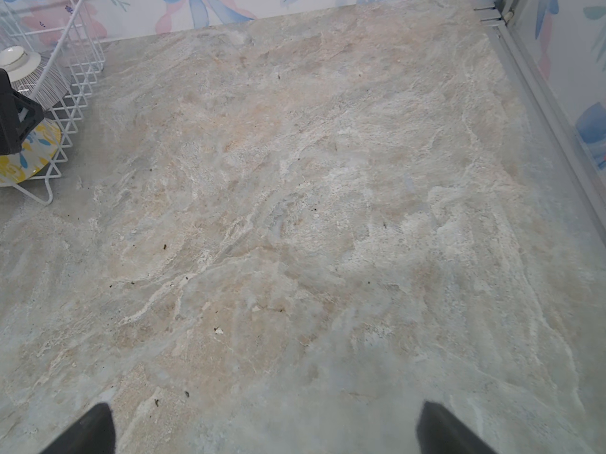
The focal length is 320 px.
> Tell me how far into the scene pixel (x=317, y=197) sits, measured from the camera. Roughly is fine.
15 inches
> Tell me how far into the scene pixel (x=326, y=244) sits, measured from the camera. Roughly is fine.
14 inches
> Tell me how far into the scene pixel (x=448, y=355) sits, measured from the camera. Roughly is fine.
12 inches
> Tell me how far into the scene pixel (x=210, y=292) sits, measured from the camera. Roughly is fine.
13 inches
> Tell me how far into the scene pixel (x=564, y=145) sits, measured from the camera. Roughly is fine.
17 inches
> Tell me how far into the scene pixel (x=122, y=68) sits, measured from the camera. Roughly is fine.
21 inches
